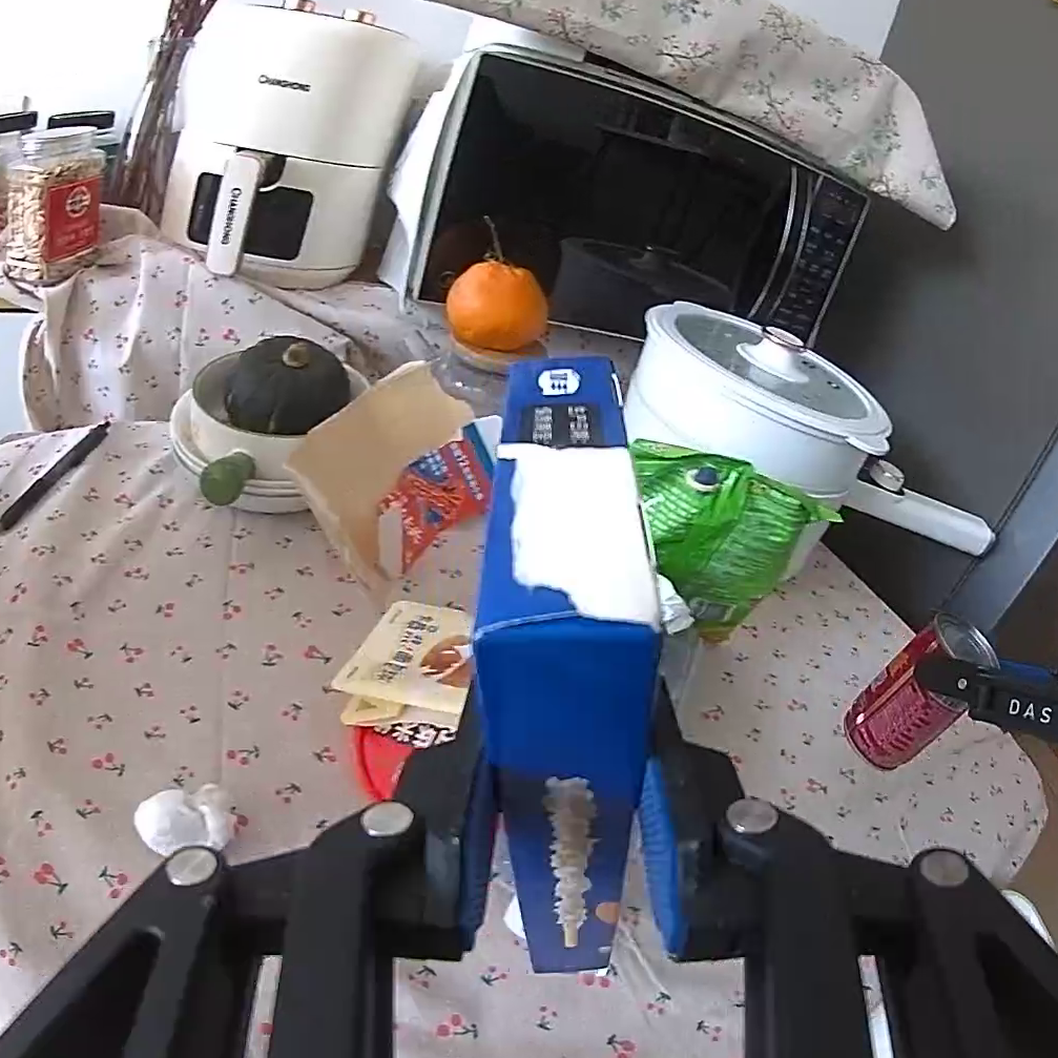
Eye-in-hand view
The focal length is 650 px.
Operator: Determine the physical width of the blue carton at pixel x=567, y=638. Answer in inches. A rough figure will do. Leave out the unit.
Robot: 1
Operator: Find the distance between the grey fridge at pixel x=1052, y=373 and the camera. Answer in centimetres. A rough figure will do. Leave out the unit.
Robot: 54
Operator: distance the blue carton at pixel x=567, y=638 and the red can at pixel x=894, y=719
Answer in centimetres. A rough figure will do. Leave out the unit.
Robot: 30
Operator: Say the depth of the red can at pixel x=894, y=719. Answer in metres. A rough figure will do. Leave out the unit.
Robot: 0.31
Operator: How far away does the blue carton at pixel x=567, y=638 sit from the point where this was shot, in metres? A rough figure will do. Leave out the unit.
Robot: 0.08
